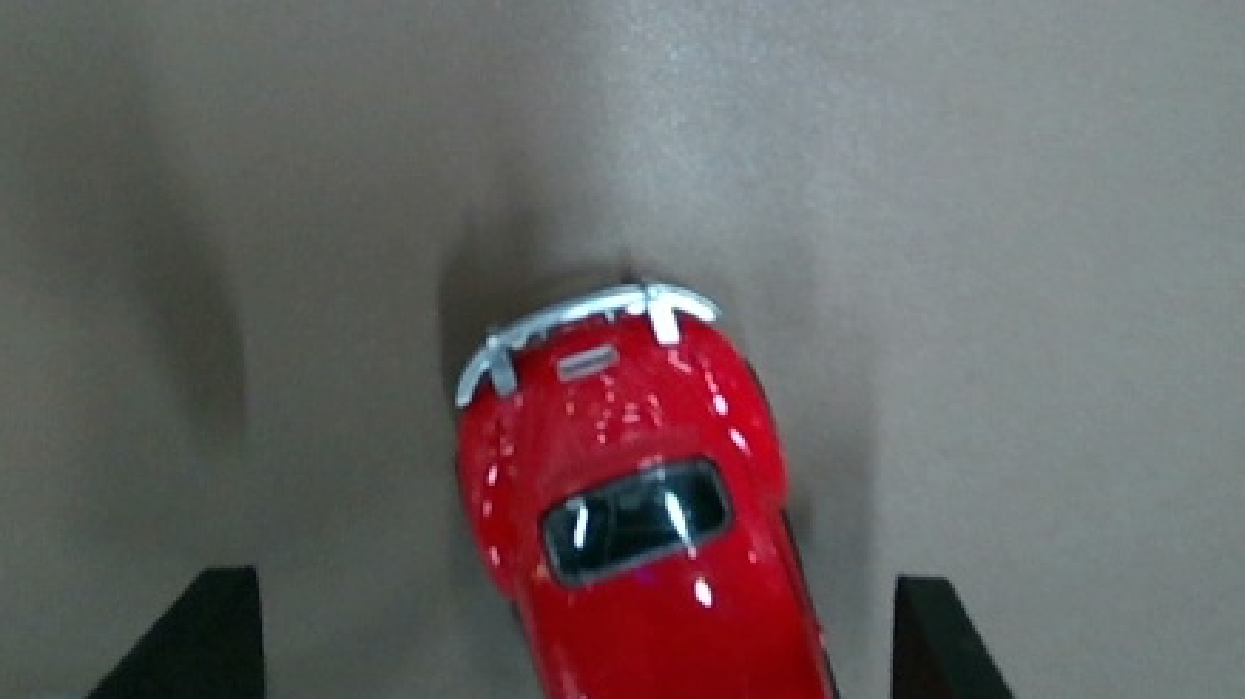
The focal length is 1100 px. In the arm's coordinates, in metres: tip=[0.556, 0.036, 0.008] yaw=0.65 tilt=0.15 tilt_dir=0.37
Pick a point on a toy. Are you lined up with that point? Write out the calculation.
Toy: pixel (669, 632)
Spot straight below the gripper: (588, 606)
Error right in the image ≈ 0.008 m
Error up in the image ≈ 0.008 m (as if seen from straight overhead; perspective puts the point's pixel below the landing spot)
Image right, in the arm's axes = (cos(yaw), sin(yaw)) = (cos(0.65), sin(0.65)) = (0.796, 0.605)
Image up, in the arm's axes = (-sin(yaw), cos(yaw)) = (-0.605, 0.796)
Move = error right × image right + error up × image up = 0.008 × (0.796, 0.605) + 0.008 × (-0.605, 0.796) = (0.002, 0.011) m
New position = tip + move = (0.556, 0.036) + (0.002, 0.011) = (0.558, 0.047) m
Distance to move = √(0.002² + 0.011²) = 0.011 m
Lined up (within 0.02 m)? 0.011 < 0.02, so yes
